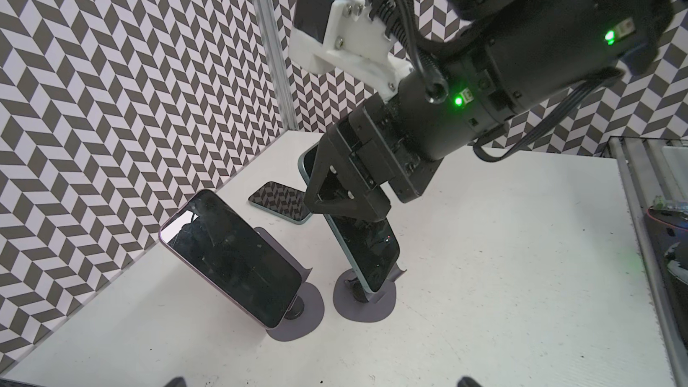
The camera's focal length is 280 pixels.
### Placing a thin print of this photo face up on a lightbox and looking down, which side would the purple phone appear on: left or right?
Left.

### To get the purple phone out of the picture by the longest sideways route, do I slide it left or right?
Right.

